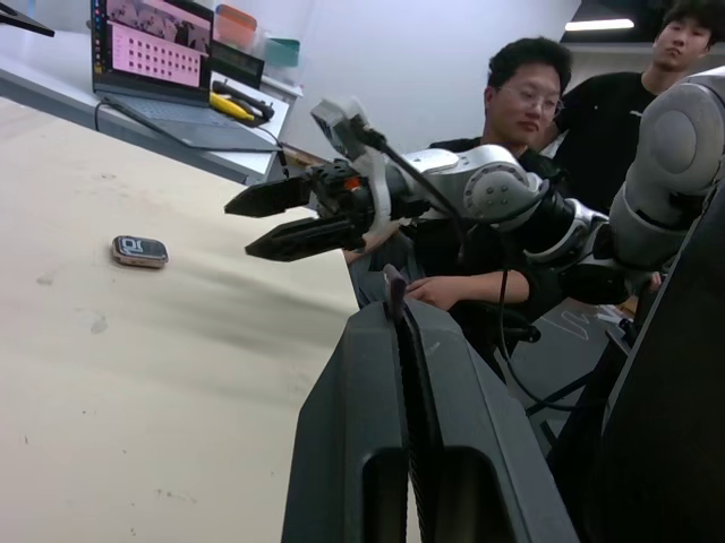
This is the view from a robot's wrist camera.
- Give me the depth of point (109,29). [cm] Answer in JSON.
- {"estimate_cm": 80.9}
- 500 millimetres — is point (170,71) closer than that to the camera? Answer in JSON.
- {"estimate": false}
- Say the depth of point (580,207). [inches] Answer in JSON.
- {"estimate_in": 16.2}
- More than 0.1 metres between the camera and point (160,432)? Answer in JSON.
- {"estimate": true}
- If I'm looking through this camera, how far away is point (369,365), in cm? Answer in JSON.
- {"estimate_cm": 7.1}
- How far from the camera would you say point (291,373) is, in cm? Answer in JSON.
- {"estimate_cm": 31.8}
